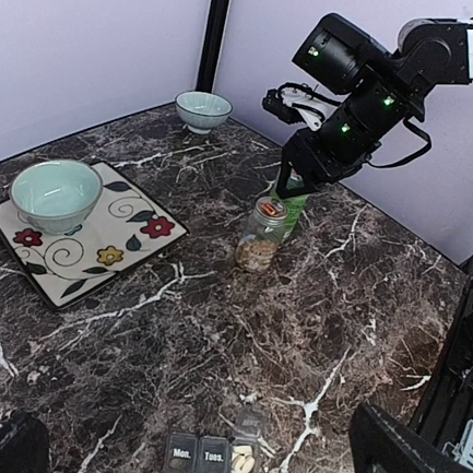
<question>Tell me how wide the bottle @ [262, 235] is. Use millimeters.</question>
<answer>49 millimeters.</answer>
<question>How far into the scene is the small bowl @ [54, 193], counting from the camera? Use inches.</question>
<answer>18.8 inches.</answer>
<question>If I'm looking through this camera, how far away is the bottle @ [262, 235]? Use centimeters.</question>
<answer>44.3 centimeters.</answer>
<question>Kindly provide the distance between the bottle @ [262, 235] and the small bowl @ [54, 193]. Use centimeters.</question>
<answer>27.7 centimeters.</answer>
